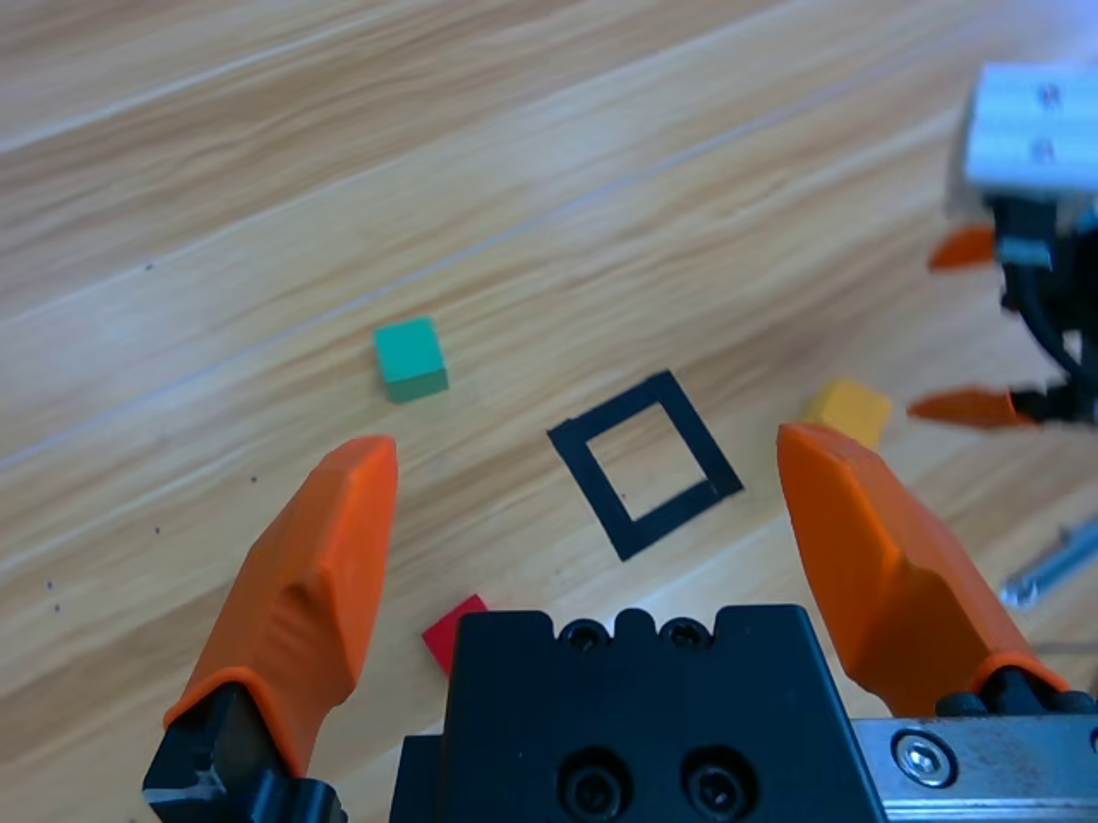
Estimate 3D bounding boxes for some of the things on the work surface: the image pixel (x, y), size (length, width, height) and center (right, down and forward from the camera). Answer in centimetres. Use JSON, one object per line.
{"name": "green cube", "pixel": [412, 360], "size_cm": [4.3, 4.1, 4.1], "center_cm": [-9.3, -3.3, 46.2]}

